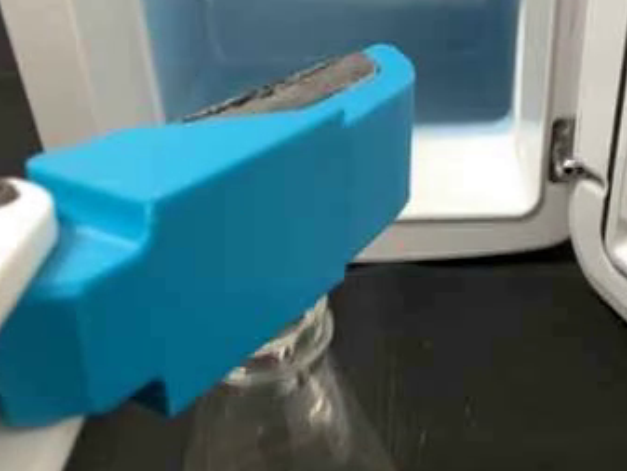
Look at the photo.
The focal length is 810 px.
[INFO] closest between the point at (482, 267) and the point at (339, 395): The point at (339, 395)
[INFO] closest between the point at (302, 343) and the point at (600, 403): The point at (302, 343)
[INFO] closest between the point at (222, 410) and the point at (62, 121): The point at (222, 410)
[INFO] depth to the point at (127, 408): 35.5cm
